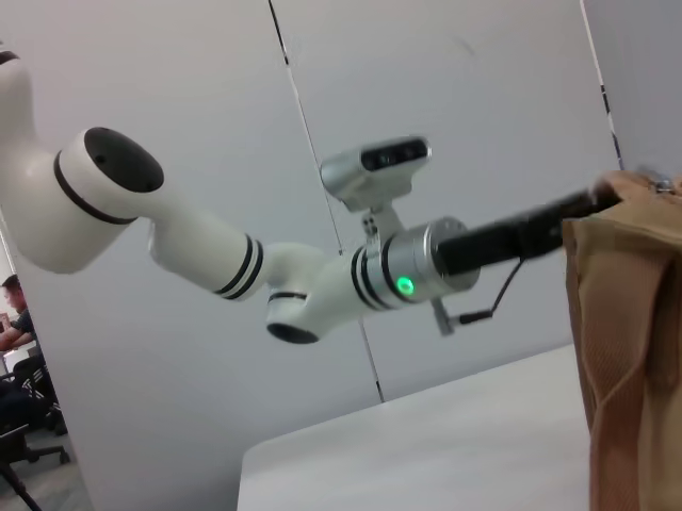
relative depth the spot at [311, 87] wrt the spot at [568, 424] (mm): 175
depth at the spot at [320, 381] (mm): 897
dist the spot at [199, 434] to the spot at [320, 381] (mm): 177
